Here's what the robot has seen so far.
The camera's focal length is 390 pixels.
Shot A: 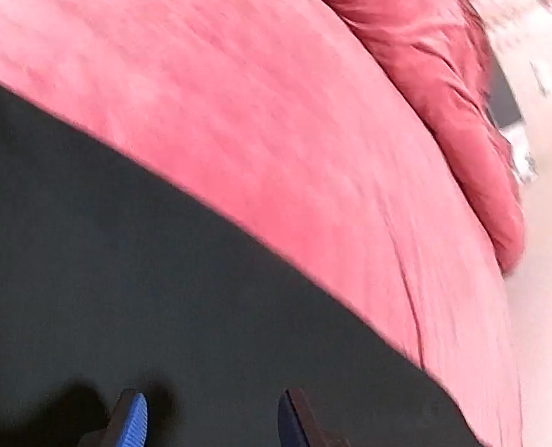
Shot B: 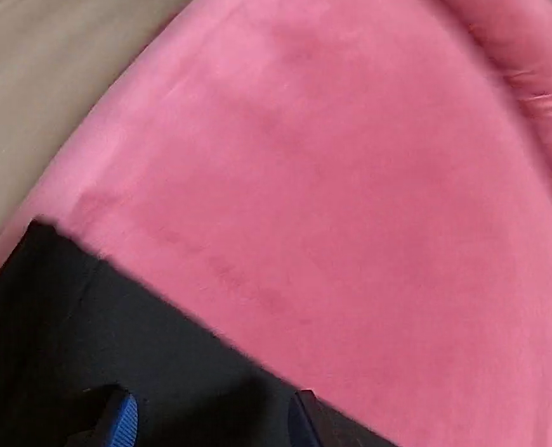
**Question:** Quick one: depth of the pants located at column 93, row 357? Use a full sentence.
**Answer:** The pants located at column 93, row 357 appear at a camera distance of 0.114 metres.

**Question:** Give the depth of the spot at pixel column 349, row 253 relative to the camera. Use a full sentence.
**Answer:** Along the camera's viewing axis, the spot at pixel column 349, row 253 is 0.203 metres out.

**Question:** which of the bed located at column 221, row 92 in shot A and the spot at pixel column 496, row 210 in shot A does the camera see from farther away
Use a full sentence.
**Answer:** Between the bed located at column 221, row 92 in shot A and the spot at pixel column 496, row 210 in shot A, the greater distance from the camera belongs to the spot at pixel column 496, row 210 in shot A.

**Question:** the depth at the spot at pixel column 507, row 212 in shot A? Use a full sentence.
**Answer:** By my estimate, the spot at pixel column 507, row 212 in shot A is 1.299 metres from the camera.

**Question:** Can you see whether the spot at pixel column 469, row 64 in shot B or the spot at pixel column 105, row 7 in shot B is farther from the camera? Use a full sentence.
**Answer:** Between the spot at pixel column 469, row 64 in shot B and the spot at pixel column 105, row 7 in shot B, the object deeper in the scene is the spot at pixel column 105, row 7 in shot B.

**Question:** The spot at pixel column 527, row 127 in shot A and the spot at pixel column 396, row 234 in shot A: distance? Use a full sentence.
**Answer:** The distance from the spot at pixel column 527, row 127 in shot A to the spot at pixel column 396, row 234 in shot A is 2.091 metres.

